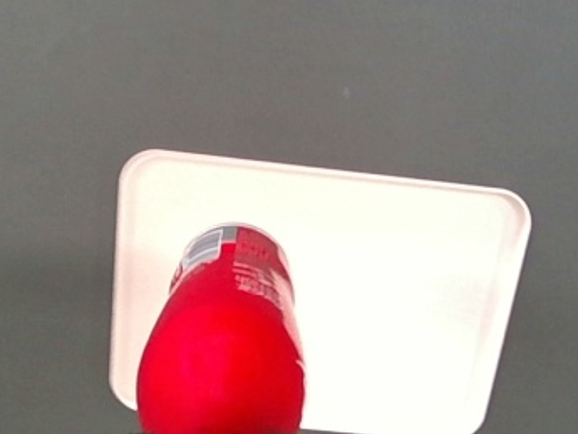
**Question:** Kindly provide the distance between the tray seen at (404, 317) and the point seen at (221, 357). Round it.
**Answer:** It's about 49 cm.

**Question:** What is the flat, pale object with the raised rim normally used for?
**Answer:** Holding or carrying things

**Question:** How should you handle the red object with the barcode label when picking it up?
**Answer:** Grip it gently around its sides so it isn't crushed or dropped.

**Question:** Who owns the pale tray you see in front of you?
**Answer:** I can't tell who owns it from the photo.

